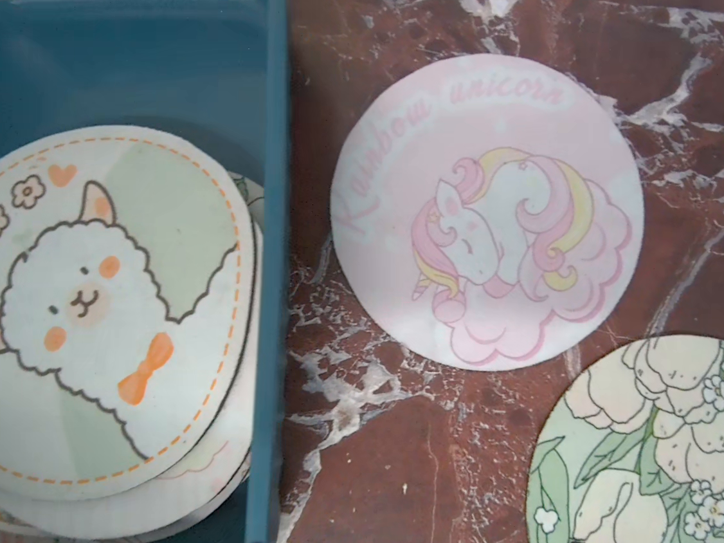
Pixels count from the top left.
How wide is the unicorn coaster located at <488, 212>, so I know how far to open the claw in metres? Tell me briefly. -> Around 0.183 m, I'd say.
Depth estimate for the tulip coaster located at <702, 506>, please. Answer in metres. Answer in a sentence. -> It's about 0.226 m away.
Could you estimate how far the unicorn coaster located at <488, 212> is from the camera in metres? Answer in a sentence. -> The unicorn coaster located at <488, 212> sits about 0.253 m away.
Measure the unicorn coaster located at <488, 212> to the tulip coaster located at <702, 506>, straight line. Answer in metres. Answer in a sentence. -> The distance is about 0.185 m.
